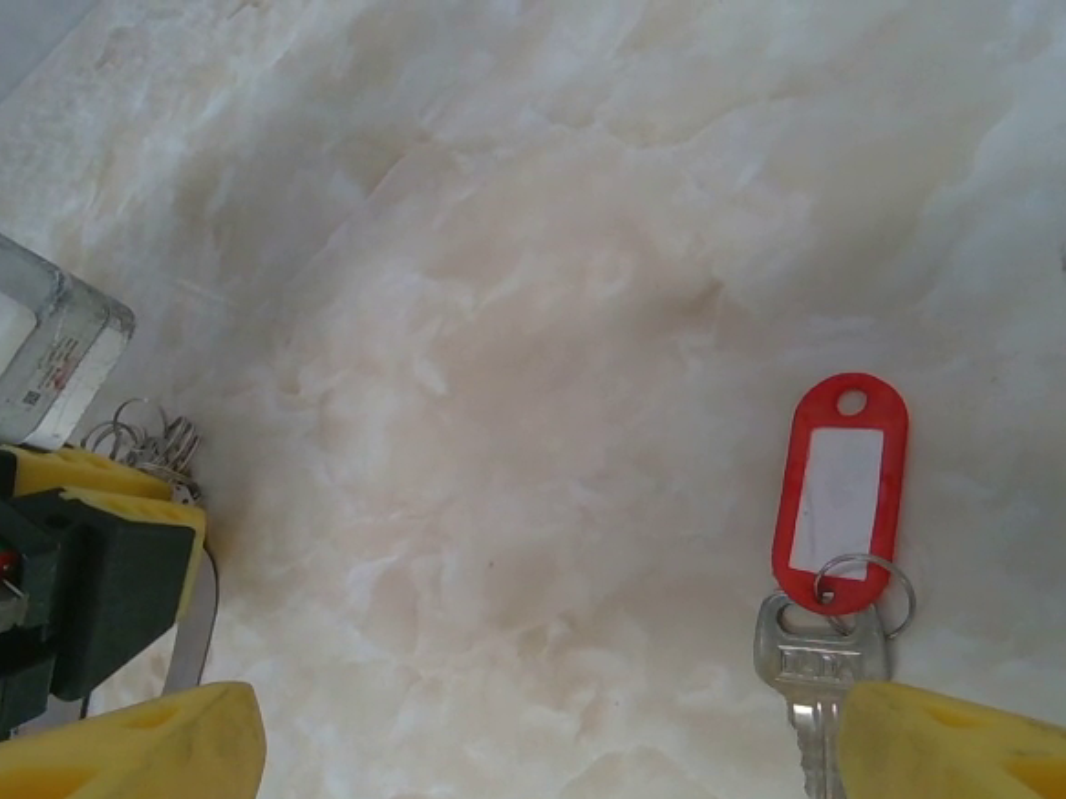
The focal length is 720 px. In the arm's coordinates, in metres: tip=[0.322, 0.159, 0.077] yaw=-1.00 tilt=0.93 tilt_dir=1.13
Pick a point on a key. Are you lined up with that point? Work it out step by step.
Key: pixel (809, 695)
Going straight down, the gripper lands at: (740, 698)
Gap right in the image ≈ 0.014 m
Gap up in the image ≈ 0.001 m
Image right, in the arm's axes = (cos(yaw), sin(yaw)) = (cos(-1.00), sin(-1.00)) = (0.540, -0.841)
Image up, in the arm's axes = (-sin(yaw), cos(yaw)) = (0.841, 0.540)
Move = gap right * image right + gap up * image up = 0.014 * (0.540, -0.841) + 0.001 * (0.841, 0.540) = (0.008, -0.011) m
New position = tip + move = (0.322, 0.159) + (0.008, -0.011) = (0.330, 0.148) m
Distance to move = sqrt(0.008^2 + (-0.011)^2) = 0.014 m
Lined up (within 0.02 m)? 0.014 < 0.02, so yes
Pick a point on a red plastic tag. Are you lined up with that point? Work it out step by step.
Red plastic tag: pixel (843, 490)
Going straight down, the gripper lands at: (740, 698)
Gap right in the image ≈ 0.024 m
Gap up in the image ≈ 0.039 m
Image right, in the arm's axes = (cos(yaw), sin(yaw)) = (cos(-1.00), sin(-1.00)) = (0.540, -0.841)
Image up, in the arm's axes = (-sin(yaw), cos(yaw)) = (0.841, 0.540)
Move = gap right * image right + gap up * image up = 0.024 * (0.540, -0.841) + 0.039 * (0.841, 0.540) = (0.046, 0.001) m
New position = tip + move = (0.322, 0.159) + (0.046, 0.001) = (0.368, 0.160) m
Distance to move = sqrt(0.046^2 + 0.001^2) = 0.046 m
Lined up (within 0.02 m)? 0.046 >= 0.02, so no
